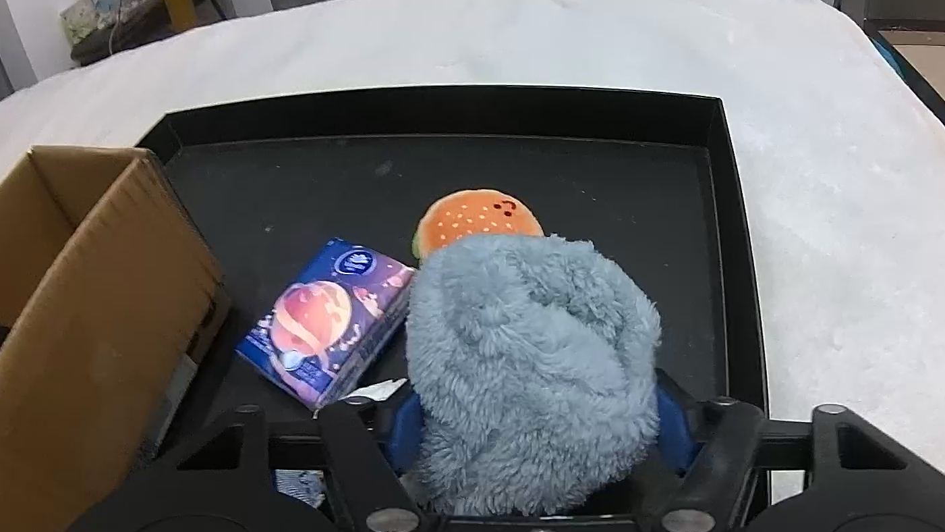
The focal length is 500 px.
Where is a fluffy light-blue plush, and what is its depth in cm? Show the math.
Location: (533, 339)
Opposite edges: (410, 375), (653, 375)
Apparent size = 653 − 410 = 243 px
Actual size ≈ 5.7 cm
Depth = focal length × actual size ÷ apparent size = 500 × 5.7 ÷ 243 = 11.7 cm
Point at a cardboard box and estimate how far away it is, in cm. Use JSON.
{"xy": [106, 289], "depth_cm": 14.1}
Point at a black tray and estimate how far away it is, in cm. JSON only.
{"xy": [635, 174], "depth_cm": 27.2}
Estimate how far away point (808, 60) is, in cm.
37.8
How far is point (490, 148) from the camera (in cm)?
29.4
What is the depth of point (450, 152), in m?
0.295
